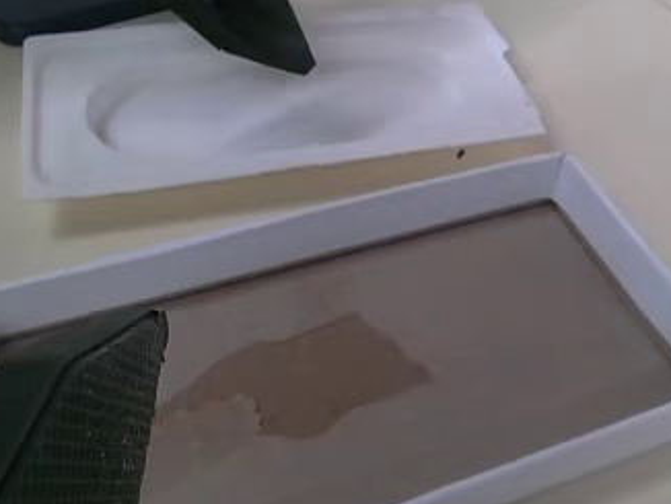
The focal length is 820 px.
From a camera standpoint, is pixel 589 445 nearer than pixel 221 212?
Yes

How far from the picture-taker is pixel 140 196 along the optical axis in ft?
0.834

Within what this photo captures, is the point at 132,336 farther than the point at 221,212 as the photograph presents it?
No

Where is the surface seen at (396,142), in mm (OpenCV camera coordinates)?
(20, -36, 269)

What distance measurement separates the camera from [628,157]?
0.265 metres

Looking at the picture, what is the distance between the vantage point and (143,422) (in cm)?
9.4

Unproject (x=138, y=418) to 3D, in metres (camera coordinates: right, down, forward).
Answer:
(-0.022, 0.019, 0.092)

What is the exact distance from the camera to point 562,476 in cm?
18.0

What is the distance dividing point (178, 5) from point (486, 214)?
0.386ft

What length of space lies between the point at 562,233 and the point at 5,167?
0.176m

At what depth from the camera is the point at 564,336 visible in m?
0.213

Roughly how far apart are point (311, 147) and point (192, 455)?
0.112 m

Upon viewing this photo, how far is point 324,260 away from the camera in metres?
0.232

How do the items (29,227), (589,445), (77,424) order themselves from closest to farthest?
(77,424) < (589,445) < (29,227)

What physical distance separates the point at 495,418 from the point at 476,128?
0.372ft

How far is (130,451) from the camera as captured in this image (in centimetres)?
8.9

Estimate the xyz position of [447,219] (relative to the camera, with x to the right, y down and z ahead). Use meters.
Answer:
(0.033, -0.010, 0.240)

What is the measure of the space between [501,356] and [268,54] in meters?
0.133

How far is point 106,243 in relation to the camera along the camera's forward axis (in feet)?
0.796

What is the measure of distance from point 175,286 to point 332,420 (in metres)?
0.059

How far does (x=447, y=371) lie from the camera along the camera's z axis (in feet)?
0.675

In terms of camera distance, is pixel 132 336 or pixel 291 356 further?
pixel 291 356

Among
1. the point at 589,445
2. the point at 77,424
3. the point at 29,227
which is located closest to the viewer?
the point at 77,424
